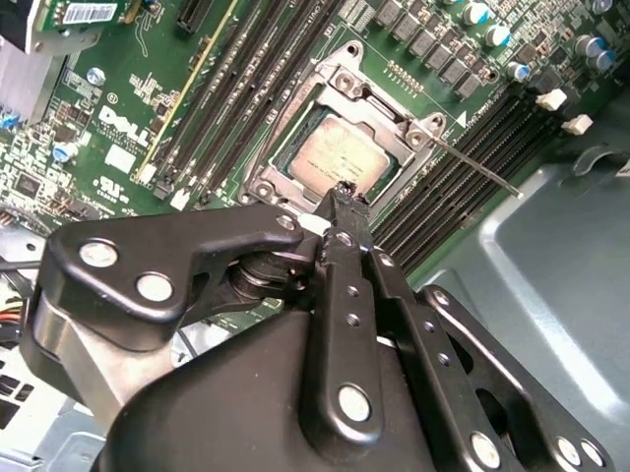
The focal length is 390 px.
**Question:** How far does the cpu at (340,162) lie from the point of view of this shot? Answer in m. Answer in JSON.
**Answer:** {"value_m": 0.202}

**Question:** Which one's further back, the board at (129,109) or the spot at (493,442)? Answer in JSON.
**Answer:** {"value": "board at (129,109)"}

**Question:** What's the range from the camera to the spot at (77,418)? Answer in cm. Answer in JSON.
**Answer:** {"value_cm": 18.9}

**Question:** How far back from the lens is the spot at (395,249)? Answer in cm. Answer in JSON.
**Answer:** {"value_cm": 23.5}

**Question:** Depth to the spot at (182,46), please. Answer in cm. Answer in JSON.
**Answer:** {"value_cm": 18.1}

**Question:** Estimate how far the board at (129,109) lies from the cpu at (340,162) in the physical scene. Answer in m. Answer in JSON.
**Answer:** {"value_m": 0.110}

